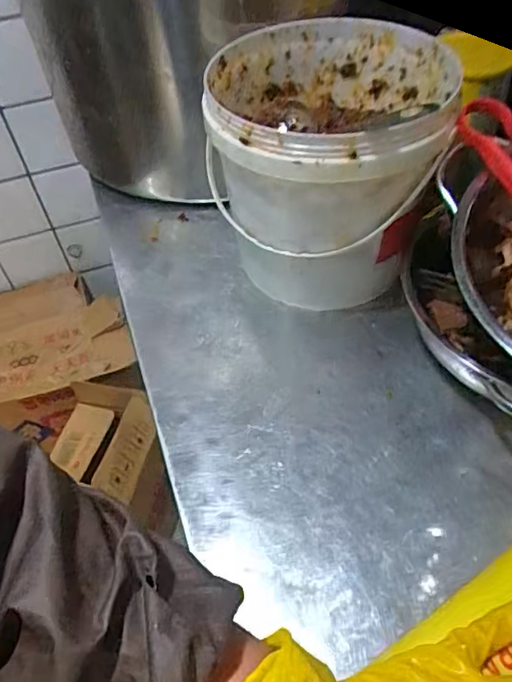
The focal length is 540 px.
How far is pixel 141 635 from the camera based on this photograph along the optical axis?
0.254m

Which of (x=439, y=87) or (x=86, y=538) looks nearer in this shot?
(x=86, y=538)

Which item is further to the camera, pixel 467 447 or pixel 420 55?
pixel 420 55

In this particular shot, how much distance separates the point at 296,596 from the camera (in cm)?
43.1

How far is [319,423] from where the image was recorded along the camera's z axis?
527 millimetres

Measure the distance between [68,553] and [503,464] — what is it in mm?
393

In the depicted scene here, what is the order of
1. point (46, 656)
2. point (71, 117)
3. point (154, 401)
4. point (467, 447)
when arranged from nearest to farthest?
point (46, 656) < point (467, 447) < point (154, 401) < point (71, 117)

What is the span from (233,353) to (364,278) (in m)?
0.162

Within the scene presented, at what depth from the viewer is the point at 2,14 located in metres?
0.870

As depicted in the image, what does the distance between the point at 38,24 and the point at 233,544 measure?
2.295ft

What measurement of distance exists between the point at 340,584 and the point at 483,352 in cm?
26.5

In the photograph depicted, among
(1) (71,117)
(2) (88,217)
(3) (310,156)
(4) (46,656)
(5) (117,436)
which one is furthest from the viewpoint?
(2) (88,217)

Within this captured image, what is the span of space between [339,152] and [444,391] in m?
0.256

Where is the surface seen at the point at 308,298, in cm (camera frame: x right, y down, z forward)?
(6.0, -4.9, 62.4)

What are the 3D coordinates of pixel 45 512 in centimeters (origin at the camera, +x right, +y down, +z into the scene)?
(-10.1, 8.2, 26.1)

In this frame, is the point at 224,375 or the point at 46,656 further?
the point at 224,375

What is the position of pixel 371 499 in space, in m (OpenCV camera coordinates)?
(0.101, 0.138, 0.474)

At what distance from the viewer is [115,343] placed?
1189 mm

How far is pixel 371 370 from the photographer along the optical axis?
567 millimetres

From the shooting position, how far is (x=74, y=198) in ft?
4.059

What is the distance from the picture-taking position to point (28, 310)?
1.369 m

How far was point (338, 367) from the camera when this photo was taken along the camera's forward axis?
22.60 inches

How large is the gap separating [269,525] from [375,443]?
0.126 m
